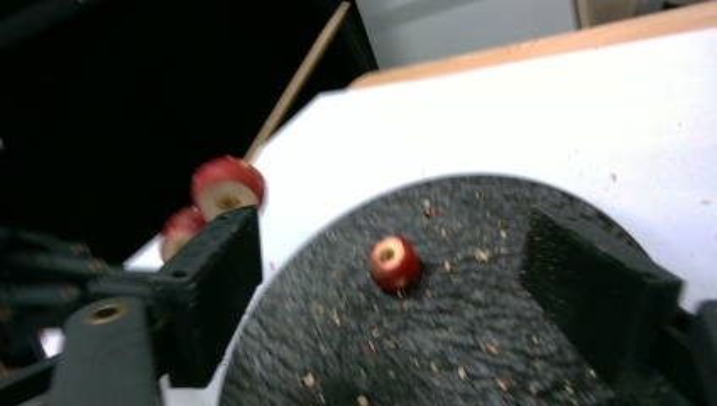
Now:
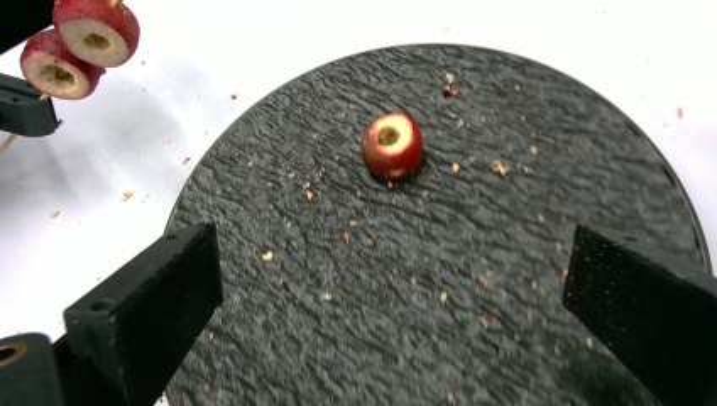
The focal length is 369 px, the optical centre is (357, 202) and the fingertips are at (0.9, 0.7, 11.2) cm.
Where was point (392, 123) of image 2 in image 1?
[387, 245]
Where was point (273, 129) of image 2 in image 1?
[302, 277]
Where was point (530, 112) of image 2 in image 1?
[491, 208]
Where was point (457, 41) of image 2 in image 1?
[426, 176]
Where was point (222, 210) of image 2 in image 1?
[269, 352]
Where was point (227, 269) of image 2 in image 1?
[278, 401]
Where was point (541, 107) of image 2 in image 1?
[499, 202]
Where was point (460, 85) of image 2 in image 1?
[436, 206]
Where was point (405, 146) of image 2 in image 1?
[400, 258]
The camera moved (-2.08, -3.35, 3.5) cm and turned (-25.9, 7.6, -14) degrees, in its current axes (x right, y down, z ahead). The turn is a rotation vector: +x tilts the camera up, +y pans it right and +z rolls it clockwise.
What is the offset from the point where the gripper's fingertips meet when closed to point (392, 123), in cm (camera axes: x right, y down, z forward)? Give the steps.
Same point in image 1: (387, 245)
Lens distortion: small
Corrected for the turn = (387, 245) rotated by (25.9, -7.6, 14) degrees = (347, 75)
Shift in y = 75 - 123 = -48 px
Pixels from centre = 75 - 202 = -127 px
Depth = (focal length * move down - pixels from centre * move ahead) / shift = (369 * (-3.35) - (-127) * 3.5) / (-48) = (-1236.15 - (-444.5)) / (-48) = -791.65 / (-48) = 16.5 cm
Right of the camera = (x - centre x) * depth / focal length = (392 - 357) * 16.5 / 369 = 1.6 cm
Down from the camera = (y - centre y) * depth / focal length = (123 - 202) * 16.5 / 369 = -3.5 cm
From the fingertips = (right, down, depth) - fingertips = (1.6, -3.5, 16.5) - (0.9, 0.7, 11.2) = (0.7, -4.2, 5.3) cm
Between the fingers? no
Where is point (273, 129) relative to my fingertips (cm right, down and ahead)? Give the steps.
Same point in image 1: (302, 277)
Lens distortion: small
Corrected for the turn = (302, 277) rotated by (25.9, -7.6, 14) degrees = (252, 85)
Shift in y = 85 - 129 = -44 px
Pixels from centre = 85 - 202 = -117 px
Depth = (focal length * move down - pixels from centre * move ahead) / shift = (369 * (-3.35) - (-117) * 3.5) / (-44) = (-1236.15 - (-409.5)) / (-44) = -826.65 / (-44) = 18.8 cm
Right of the camera = (x - centre x) * depth / focal length = (273 - 357) * 18.8 / 369 = -4.3 cm
Down from the camera = (y - centre y) * depth / focal length = (129 - 202) * 18.8 / 369 = -3.7 cm
From the fingertips = (right, down, depth) - fingertips = (-4.3, -3.7, 18.8) - (0.9, 0.7, 11.2) = (-5.2, -4.4, 7.6) cm
Between the fingers? no
